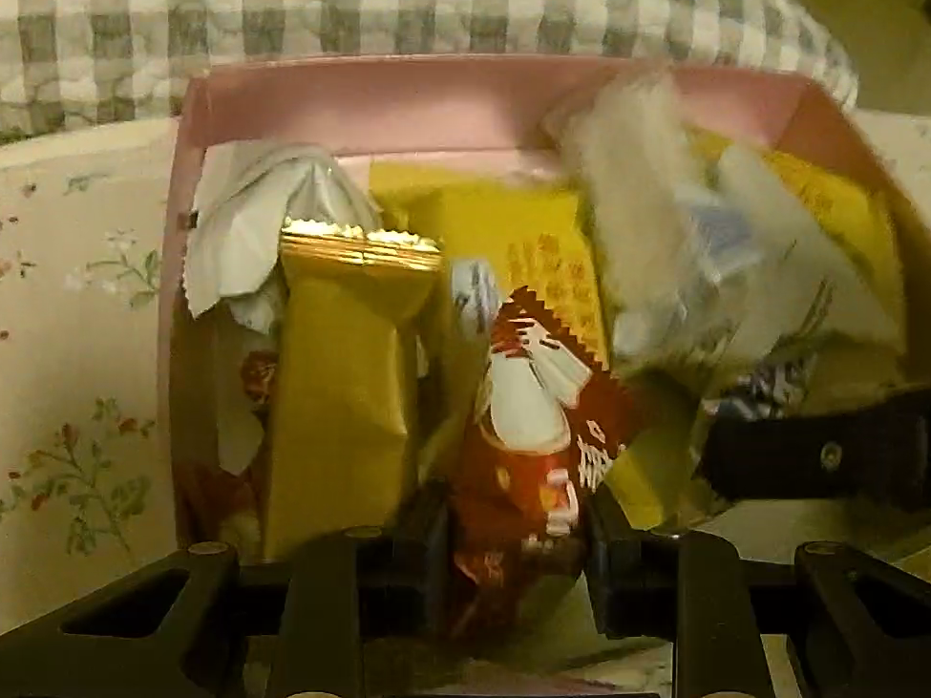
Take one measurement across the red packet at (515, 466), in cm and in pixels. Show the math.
Real size ~ 2.6 cm
Endpoints: (461, 453), (595, 487)
Apparent size = sqrt((595 - 461)**2 + (487 - 453)**2) = 138 px
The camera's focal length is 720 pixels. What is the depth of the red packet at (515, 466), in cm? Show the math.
Depth = focal length * real size / apparent size = 720 * 2.6 / 138 = 13.6 cm
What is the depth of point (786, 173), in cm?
22.2
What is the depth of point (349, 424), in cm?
14.9
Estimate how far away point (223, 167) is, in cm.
18.9
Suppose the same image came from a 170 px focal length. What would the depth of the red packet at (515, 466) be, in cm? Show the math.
Depth = focal length * real size / apparent size = 170 * 2.6 / 138 = 3.2 cm
